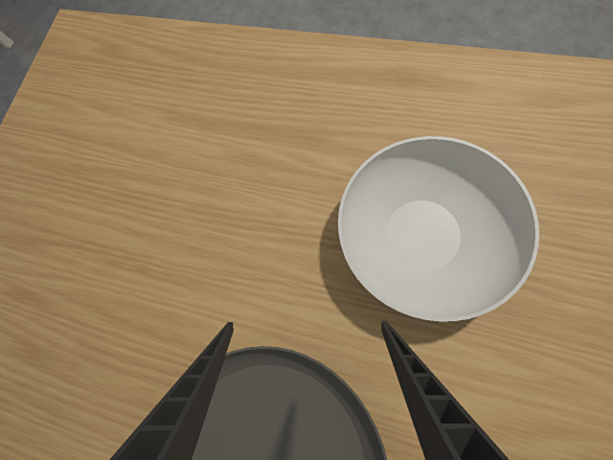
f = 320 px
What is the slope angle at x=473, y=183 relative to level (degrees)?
39 deg

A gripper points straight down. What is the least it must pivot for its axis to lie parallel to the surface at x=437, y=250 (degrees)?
90 deg

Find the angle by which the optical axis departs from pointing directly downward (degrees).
16 deg

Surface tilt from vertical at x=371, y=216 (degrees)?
61 deg

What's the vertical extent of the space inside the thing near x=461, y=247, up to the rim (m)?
0.04 meters

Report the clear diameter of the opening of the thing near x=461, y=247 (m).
0.15 meters

